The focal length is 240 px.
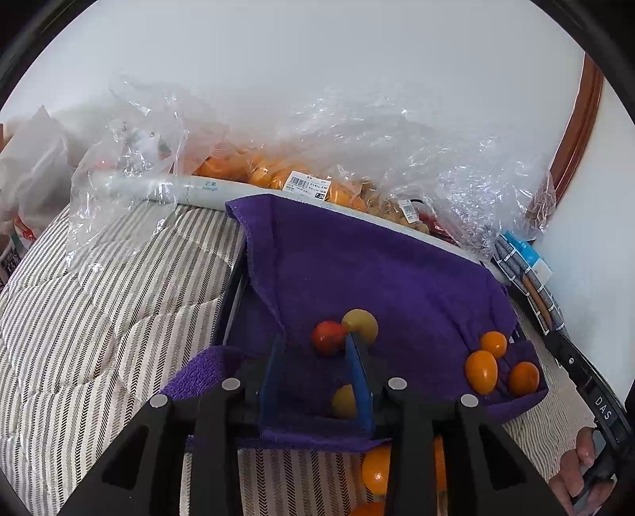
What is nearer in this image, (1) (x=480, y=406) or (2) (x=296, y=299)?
(1) (x=480, y=406)

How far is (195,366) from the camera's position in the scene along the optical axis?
0.097 metres

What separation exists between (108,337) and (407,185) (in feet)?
1.283

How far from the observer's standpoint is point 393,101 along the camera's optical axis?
0.995 ft

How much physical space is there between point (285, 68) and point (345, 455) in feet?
1.437

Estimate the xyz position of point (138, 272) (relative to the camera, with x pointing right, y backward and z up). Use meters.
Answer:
(-0.144, -0.162, 0.002)

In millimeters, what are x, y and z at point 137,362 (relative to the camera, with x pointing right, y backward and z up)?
(-111, -117, -55)

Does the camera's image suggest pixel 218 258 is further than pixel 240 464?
Yes

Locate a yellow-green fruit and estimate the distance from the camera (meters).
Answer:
(344, 402), 0.122 meters

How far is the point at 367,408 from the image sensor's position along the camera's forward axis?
7.1 cm

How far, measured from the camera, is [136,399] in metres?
0.100

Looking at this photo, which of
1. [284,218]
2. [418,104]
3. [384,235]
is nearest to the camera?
[284,218]

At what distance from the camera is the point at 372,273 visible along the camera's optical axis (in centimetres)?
24.6

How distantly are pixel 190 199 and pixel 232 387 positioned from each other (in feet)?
0.746

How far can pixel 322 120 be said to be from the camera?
31.3 cm

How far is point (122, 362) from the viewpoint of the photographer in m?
0.111

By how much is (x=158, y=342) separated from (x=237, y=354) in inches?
2.49

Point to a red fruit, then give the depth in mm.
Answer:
(328, 337), 153 mm

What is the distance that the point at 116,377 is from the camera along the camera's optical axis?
10.3 cm
